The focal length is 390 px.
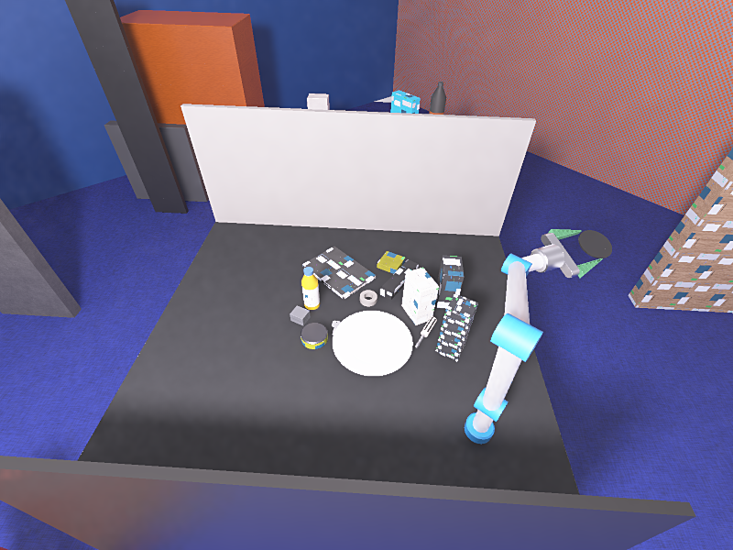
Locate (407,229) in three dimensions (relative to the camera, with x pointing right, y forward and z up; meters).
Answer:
(0.177, 1.675, 0.197)

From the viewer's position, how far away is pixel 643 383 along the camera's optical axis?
2.13m

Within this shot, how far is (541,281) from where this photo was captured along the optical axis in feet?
8.88

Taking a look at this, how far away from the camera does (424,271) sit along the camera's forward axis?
1232 mm

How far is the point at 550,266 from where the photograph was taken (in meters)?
1.03

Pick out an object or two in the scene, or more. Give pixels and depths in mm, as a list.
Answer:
- coaster (595, 244): 1104 mm
- plate (372, 343): 1215 mm
- box (398, 280): 1380 mm
- book (340, 271): 1441 mm

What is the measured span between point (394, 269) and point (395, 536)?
0.86 meters

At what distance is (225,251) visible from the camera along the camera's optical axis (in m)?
1.53

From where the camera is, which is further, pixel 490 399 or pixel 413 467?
pixel 413 467

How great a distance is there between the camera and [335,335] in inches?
47.88

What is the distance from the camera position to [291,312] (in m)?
1.26

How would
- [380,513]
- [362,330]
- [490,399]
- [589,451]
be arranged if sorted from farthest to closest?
[589,451]
[362,330]
[490,399]
[380,513]

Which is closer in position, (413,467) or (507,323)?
(507,323)

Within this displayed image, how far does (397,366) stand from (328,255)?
22.00 inches

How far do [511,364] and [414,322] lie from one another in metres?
0.62

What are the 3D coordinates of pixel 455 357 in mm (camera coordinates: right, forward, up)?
(271, 1166, -248)

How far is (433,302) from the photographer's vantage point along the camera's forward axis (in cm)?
123.4

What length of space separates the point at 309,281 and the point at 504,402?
0.67 metres
